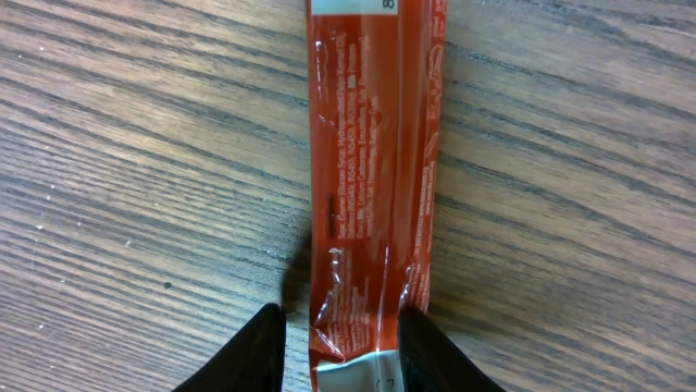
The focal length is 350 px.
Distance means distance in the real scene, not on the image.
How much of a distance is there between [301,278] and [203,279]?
0.029 metres

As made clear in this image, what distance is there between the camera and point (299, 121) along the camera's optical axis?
0.276 ft

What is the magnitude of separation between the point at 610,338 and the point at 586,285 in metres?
0.017

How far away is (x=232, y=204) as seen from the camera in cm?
9.3

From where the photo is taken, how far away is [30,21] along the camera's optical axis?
0.280ft

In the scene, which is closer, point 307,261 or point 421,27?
point 421,27

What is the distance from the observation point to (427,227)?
0.279ft

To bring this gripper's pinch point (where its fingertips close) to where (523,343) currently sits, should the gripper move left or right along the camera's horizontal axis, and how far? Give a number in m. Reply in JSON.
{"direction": "right", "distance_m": 0.048}

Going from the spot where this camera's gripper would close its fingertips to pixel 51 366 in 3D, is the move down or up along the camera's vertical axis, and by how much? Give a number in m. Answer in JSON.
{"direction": "down", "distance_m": 0.025}

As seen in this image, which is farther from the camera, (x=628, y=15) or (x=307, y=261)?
(x=307, y=261)

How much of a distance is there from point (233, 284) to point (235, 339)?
3.1 cm

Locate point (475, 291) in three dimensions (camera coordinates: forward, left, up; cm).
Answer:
(9.1, -3.4, -2.5)

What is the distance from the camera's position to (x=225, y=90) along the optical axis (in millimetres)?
84

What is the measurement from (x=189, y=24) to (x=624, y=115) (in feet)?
0.322

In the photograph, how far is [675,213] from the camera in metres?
0.079

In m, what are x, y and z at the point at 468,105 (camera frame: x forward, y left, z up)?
(0.078, -0.027, 0.020)

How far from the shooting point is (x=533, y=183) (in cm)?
8.1

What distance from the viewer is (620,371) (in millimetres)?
93

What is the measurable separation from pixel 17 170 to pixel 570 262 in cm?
15.0

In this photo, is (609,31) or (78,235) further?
(78,235)

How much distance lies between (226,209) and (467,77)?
0.067 meters

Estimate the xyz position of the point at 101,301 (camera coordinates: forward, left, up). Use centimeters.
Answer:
(10.9, 7.6, -3.3)

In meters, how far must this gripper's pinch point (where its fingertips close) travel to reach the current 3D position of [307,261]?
0.019

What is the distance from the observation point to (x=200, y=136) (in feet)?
0.290

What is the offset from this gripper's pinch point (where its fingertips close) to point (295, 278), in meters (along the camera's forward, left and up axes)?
(0.003, 0.014, 0.012)
